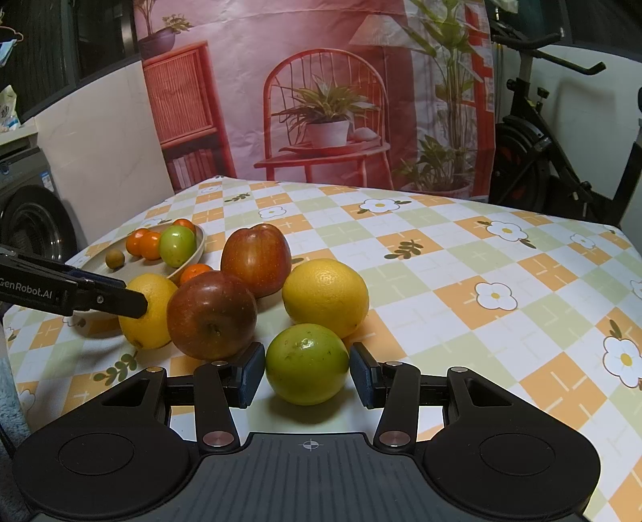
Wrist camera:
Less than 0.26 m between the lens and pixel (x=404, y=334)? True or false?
true
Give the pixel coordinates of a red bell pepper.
not in frame
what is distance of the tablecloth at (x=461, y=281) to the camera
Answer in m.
0.244 m
